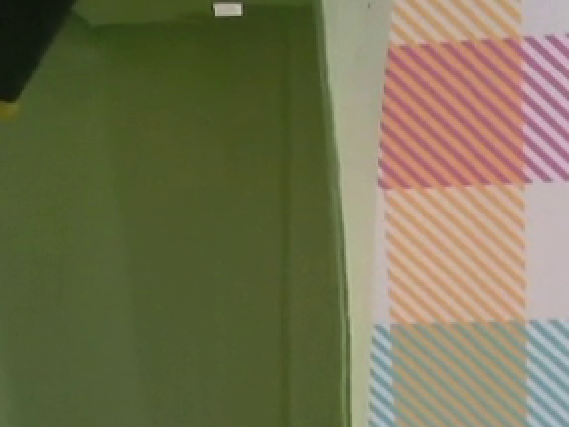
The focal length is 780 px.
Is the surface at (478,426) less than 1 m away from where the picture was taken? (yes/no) Yes.
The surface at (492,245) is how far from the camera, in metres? 0.485
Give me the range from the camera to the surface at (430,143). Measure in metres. 0.486
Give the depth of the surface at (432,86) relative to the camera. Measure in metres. 0.482
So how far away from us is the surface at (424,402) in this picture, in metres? 0.503
